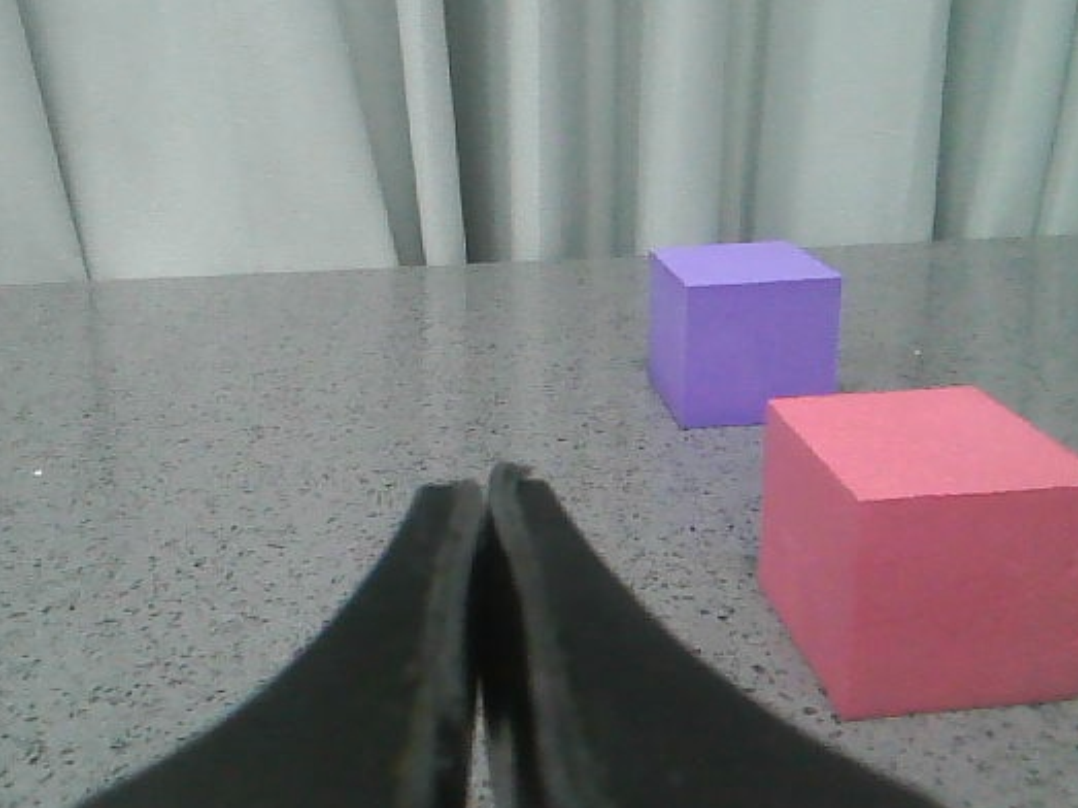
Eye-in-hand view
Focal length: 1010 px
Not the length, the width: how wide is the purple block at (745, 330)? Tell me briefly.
The purple block at (745, 330) has a width of 8.2 centimeters.
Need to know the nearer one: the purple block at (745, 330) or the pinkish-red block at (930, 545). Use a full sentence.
The nearer to the camera, of the purple block at (745, 330) and the pinkish-red block at (930, 545), is the pinkish-red block.
